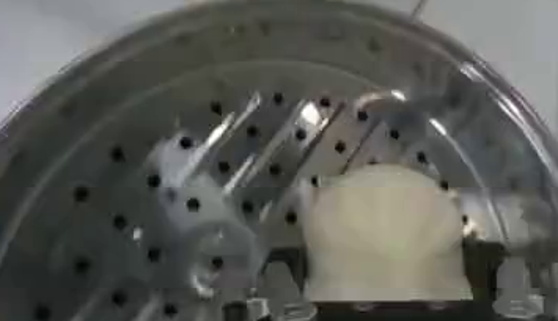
Quick one: depth of the steamer seen at (62,228), in inches? Roughly is fine. -> 10 inches
Give the depth of the spot at (190,88) relative to the camera. Use inches. Roughly is fine. -> 11 inches
Given the spot at (422,194) and the spot at (3,227), return the one farther from the camera. -> The spot at (3,227)
The spot at (238,123) and the spot at (18,263): which is further from the camera? -> The spot at (238,123)
What distance separates the spot at (550,241) from the camera, in inches? Roughly is fine. -> 10 inches
At what distance from the camera does the spot at (244,123) appear, in inches? Roughly is fine. -> 11 inches
